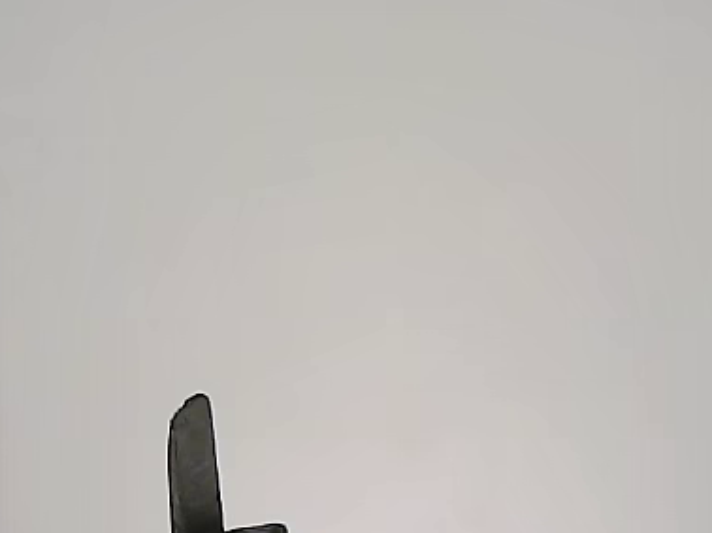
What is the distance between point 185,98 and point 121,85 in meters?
0.019

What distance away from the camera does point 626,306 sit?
0.305 m

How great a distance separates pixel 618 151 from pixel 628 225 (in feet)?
0.070

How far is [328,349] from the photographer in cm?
30.5

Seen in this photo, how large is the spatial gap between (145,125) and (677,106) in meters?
0.139

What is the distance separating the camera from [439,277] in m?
0.312

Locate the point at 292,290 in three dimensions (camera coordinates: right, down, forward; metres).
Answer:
(-0.015, 0.006, 0.312)

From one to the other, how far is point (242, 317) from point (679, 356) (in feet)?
0.341

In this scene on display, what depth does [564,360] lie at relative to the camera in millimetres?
300

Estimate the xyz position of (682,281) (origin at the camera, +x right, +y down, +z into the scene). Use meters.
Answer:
(0.079, 0.003, 0.307)

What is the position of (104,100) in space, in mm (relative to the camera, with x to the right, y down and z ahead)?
(-68, -45, 341)

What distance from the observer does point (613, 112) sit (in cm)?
33.0

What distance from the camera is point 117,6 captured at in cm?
35.5

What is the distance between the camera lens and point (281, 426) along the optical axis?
0.975ft

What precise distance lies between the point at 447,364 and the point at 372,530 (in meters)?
0.043

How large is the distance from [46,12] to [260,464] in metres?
0.150

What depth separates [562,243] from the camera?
314 mm

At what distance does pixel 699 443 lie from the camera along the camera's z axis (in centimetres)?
28.9
